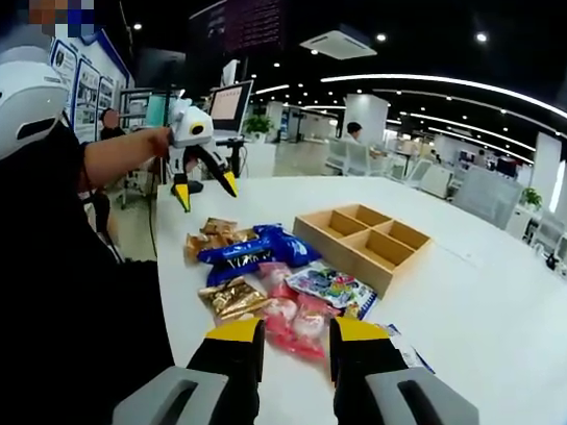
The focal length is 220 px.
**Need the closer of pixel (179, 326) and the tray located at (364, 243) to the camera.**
pixel (179, 326)

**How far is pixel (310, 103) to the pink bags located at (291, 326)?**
222.3 inches

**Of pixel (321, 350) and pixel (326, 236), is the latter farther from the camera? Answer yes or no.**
yes

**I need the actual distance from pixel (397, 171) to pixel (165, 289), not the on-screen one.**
149.0 inches

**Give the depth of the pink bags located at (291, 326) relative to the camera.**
7.7 inches

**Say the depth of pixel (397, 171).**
130.2 inches

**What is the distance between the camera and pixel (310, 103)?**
197.8 inches

